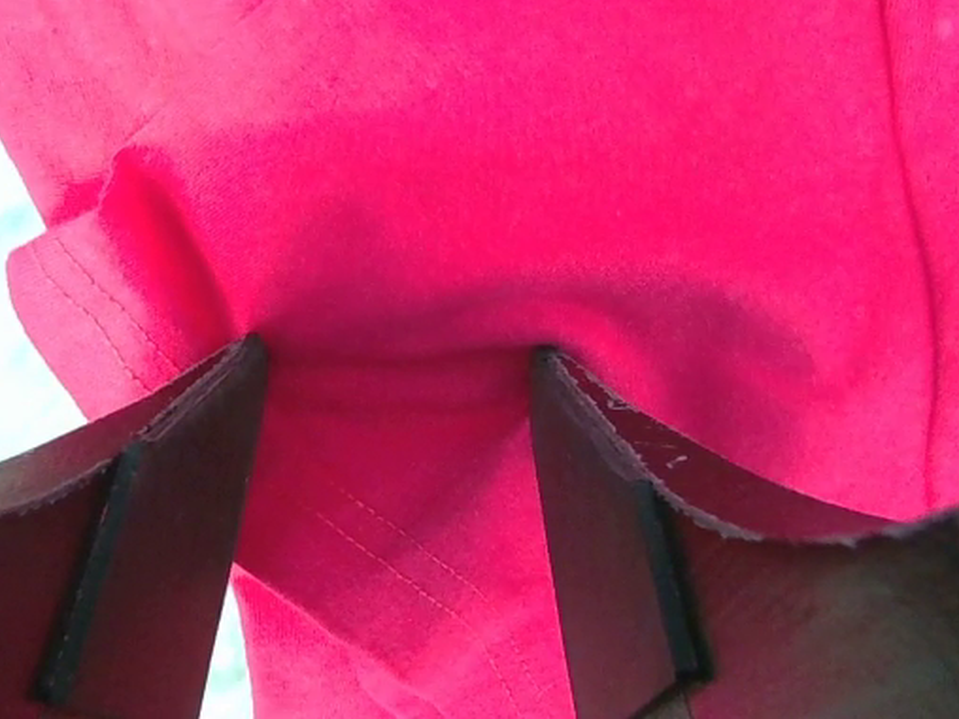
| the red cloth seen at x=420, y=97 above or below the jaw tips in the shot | Above. |
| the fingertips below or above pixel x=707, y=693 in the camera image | Above. |
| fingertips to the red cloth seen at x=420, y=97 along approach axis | 23 mm. |
